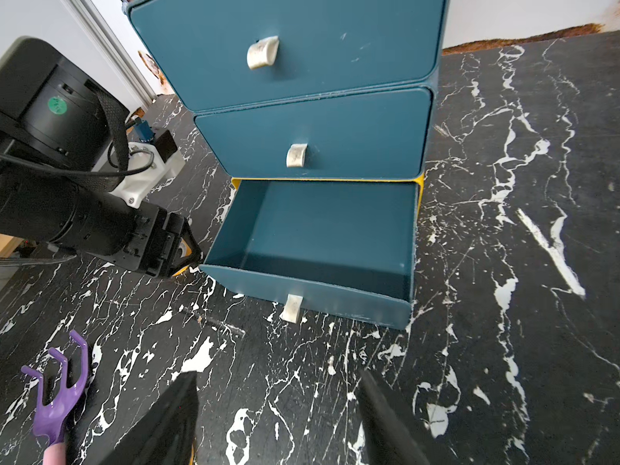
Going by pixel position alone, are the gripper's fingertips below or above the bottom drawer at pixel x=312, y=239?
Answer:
below
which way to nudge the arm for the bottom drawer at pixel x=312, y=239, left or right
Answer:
right
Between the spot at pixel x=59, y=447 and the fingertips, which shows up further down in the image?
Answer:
the spot at pixel x=59, y=447
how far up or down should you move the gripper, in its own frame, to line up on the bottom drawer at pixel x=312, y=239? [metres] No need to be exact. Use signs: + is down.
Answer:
0.05
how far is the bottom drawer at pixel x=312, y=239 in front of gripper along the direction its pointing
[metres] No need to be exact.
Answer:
0.20
